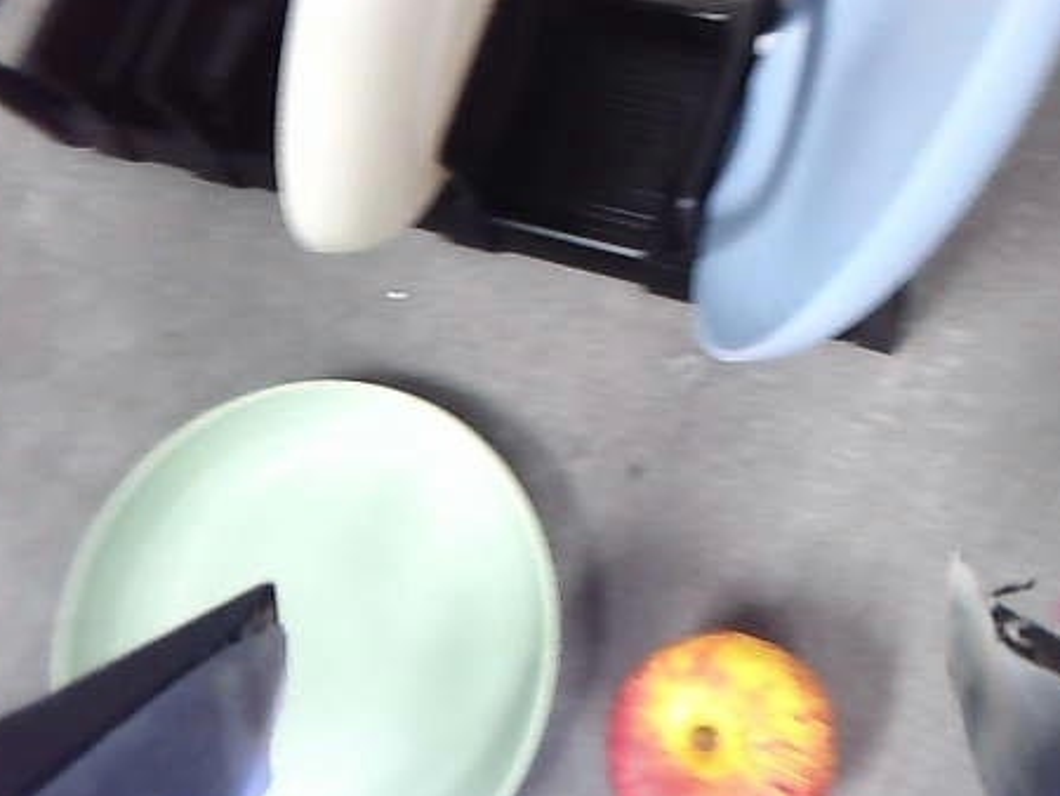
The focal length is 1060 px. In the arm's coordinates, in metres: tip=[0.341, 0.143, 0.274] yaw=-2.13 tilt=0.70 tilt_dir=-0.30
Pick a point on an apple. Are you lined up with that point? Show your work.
Apple: at (721, 747)
Spot straight below the gripper: (750, 686)
Offset right in the image ~ -0.008 m
Offset up in the image ~ -0.017 m
Image right, in the arm's axes = (cos(yaw), sin(yaw)) = (cos(-2.13), sin(-2.13)) = (-0.531, -0.848)
Image up, in the arm's axes = (-sin(yaw), cos(yaw)) = (0.848, -0.531)
Move = offset right * image right + offset up * image up = -0.008 * (-0.531, -0.848) + (-0.017) * (0.848, -0.531) = (-0.010, 0.016) m
Target = tip + move = (0.341, 0.143) + (-0.010, 0.016) = (0.331, 0.159) m
Length of the move = sqrt((-0.010)**2 + 0.016**2) = 0.019 m
Lined up (within 0.02 m)? 0.019 < 0.02, so yes
